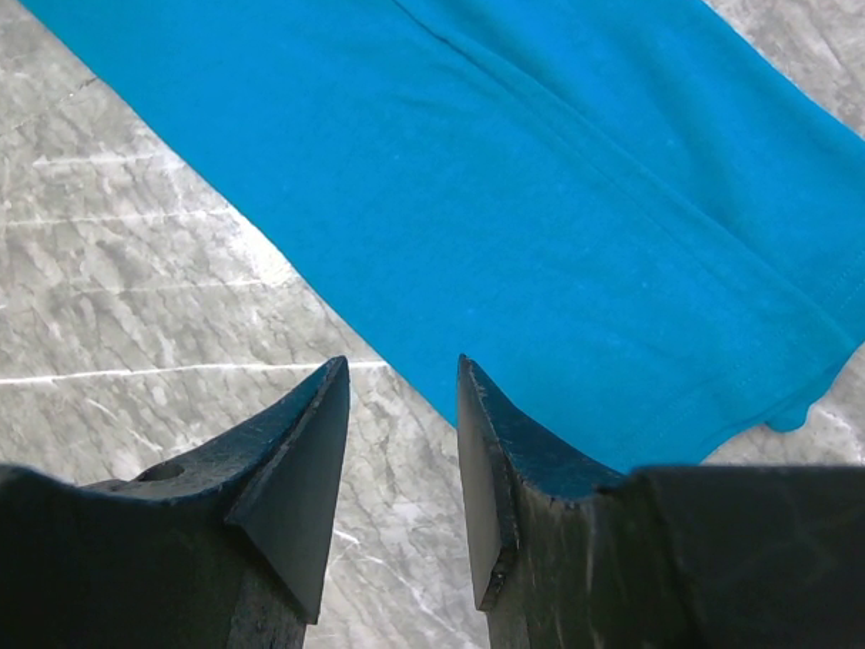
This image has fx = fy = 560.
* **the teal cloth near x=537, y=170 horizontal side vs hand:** Right
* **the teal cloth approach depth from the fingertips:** 117 mm
